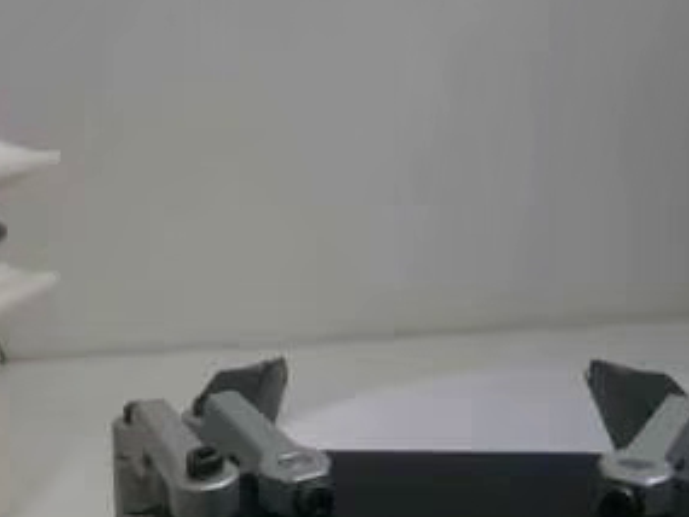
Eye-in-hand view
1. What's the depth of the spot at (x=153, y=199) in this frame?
651 mm
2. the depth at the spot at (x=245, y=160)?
642 mm
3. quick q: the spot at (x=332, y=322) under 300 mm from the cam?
no
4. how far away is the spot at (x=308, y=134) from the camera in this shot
636 mm
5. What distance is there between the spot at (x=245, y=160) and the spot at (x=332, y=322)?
149 mm
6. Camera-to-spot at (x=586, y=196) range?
643 mm
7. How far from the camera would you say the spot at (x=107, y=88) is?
643 mm
